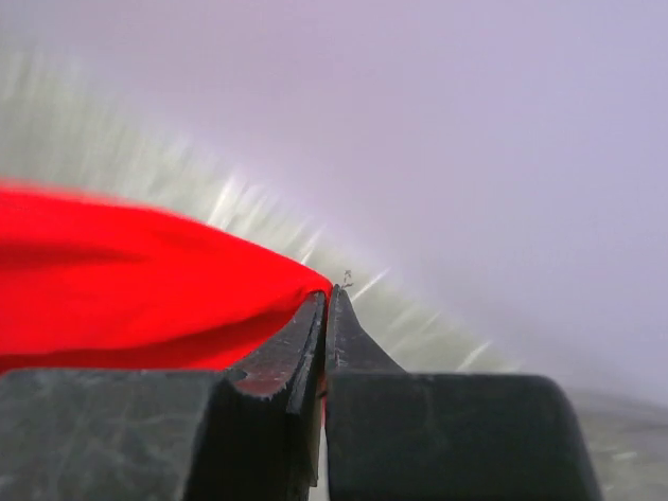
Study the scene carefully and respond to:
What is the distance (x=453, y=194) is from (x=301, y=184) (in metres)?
0.175

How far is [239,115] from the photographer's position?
425mm

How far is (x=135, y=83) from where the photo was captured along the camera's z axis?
47.8cm

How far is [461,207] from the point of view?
0.361 meters

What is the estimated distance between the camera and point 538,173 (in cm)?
29.6

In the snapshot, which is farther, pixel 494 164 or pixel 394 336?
pixel 394 336

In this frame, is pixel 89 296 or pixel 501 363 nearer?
pixel 89 296

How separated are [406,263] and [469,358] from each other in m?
0.138

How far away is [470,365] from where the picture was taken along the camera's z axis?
48.6 centimetres

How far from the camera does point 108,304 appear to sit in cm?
24.0

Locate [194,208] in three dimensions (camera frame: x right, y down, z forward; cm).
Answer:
(-15.9, -4.8, 47.8)

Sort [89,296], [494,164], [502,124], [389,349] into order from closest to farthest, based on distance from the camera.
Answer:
[89,296]
[502,124]
[494,164]
[389,349]

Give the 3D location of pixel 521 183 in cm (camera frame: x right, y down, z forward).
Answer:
(14.1, -5.0, 31.0)

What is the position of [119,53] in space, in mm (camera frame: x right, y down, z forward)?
(-233, -214, 450)

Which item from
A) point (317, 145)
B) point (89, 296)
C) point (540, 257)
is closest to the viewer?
point (89, 296)

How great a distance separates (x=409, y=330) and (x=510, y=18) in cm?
33.9

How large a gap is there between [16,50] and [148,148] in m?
0.201

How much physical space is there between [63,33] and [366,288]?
0.454 metres

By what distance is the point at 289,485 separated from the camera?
70 millimetres

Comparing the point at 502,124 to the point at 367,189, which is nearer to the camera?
the point at 502,124

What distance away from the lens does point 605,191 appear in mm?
280

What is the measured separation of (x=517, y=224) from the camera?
1.122 feet

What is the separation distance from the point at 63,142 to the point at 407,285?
42.7 centimetres
